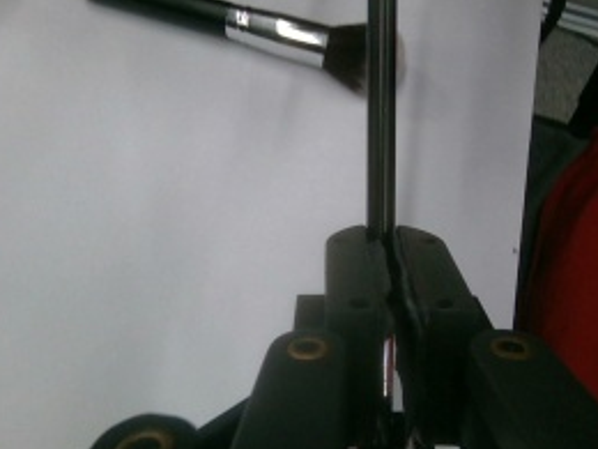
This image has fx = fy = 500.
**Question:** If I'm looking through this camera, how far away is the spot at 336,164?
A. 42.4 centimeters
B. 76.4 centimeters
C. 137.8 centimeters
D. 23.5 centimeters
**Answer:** D

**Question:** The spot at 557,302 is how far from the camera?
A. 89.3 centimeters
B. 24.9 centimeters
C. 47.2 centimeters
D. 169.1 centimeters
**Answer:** B

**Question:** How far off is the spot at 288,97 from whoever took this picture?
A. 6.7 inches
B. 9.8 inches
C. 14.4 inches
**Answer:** B

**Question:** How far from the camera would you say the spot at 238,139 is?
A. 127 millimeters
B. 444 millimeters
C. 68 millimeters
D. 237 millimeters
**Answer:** D

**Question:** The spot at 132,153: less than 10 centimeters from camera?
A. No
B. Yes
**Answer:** A

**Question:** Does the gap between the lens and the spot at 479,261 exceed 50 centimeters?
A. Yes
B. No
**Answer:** B

